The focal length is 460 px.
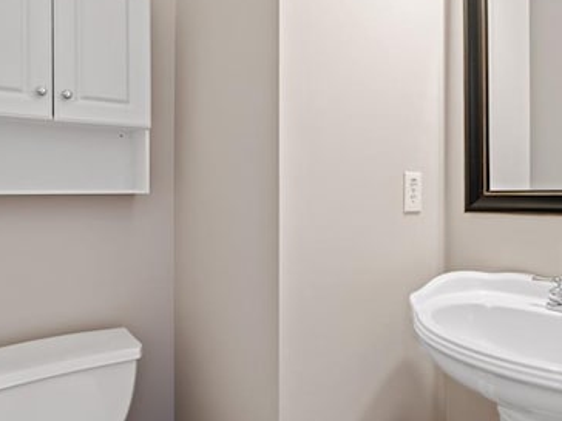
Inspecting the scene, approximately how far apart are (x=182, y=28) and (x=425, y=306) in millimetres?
1212

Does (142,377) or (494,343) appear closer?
(494,343)

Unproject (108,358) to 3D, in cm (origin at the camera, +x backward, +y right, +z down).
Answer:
(-131, -49, 42)

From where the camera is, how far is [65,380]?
4.14 ft

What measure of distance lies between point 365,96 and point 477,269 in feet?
2.10

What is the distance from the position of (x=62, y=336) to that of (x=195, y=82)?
92 centimetres

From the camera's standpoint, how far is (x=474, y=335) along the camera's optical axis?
119cm

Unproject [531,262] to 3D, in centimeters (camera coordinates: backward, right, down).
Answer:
(-128, 70, 14)

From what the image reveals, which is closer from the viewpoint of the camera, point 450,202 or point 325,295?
point 325,295

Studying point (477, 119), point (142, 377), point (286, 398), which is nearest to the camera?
point (286, 398)

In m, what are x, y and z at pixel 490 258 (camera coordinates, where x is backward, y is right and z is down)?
(-1.38, 0.63, 0.14)

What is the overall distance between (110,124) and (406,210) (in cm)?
94

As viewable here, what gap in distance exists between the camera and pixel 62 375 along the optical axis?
1253 millimetres

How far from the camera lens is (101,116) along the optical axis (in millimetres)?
1353

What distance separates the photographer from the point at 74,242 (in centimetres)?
150

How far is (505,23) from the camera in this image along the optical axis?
51.4 inches

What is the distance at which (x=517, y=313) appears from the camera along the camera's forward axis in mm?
1151

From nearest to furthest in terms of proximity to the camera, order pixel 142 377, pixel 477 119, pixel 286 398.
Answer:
pixel 286 398, pixel 477 119, pixel 142 377

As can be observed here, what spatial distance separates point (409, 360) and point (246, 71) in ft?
3.22

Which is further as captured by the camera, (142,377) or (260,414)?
(142,377)

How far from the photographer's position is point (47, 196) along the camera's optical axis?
1445 millimetres

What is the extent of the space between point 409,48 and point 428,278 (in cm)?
72

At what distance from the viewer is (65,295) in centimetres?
149
